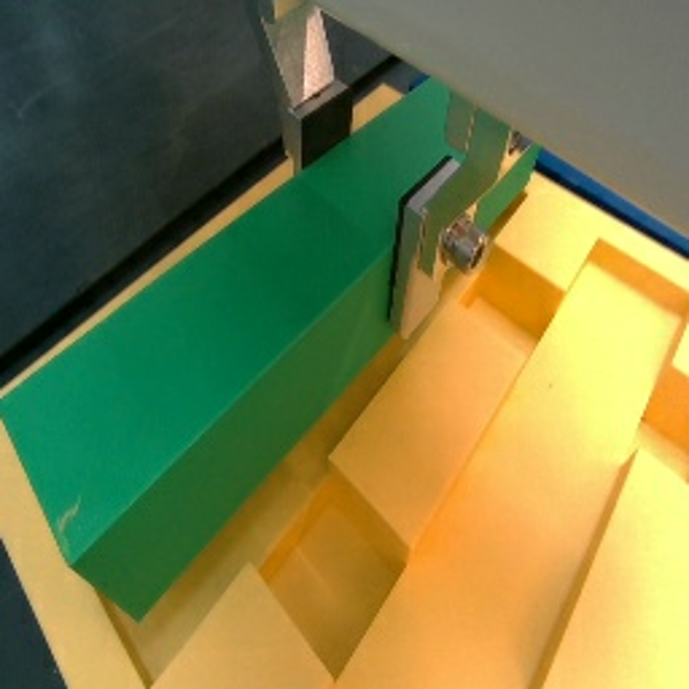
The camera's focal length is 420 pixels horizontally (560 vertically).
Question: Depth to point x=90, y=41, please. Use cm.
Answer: The depth of point x=90, y=41 is 23.4 cm.

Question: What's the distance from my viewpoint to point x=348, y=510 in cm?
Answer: In camera coordinates, point x=348, y=510 has a depth of 14.4 cm.

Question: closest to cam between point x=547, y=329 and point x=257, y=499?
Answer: Of point x=547, y=329 and point x=257, y=499, the camera is closer to point x=257, y=499.

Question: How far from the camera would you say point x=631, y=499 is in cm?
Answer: From the viewpoint of this photo, point x=631, y=499 is 12.7 cm away.

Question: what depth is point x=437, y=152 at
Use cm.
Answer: The distance between the lens and point x=437, y=152 is 13.9 cm.

